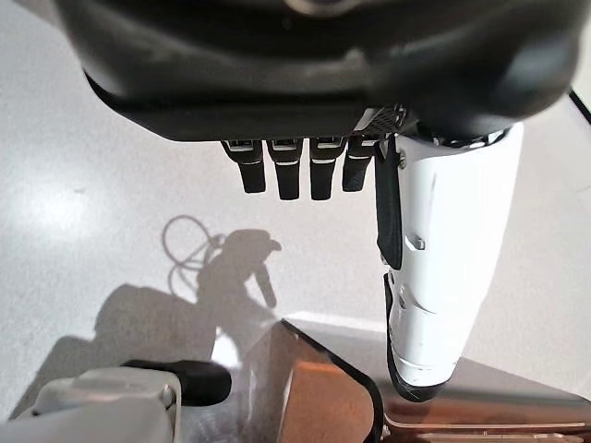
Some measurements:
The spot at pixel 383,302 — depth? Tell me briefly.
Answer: Somewhere near 25.5 inches.
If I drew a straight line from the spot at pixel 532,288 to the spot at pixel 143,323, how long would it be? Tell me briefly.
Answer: Looks like 36.7 inches.
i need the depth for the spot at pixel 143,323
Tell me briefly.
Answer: Close to 19.6 inches.
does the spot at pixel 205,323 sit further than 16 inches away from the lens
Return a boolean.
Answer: True
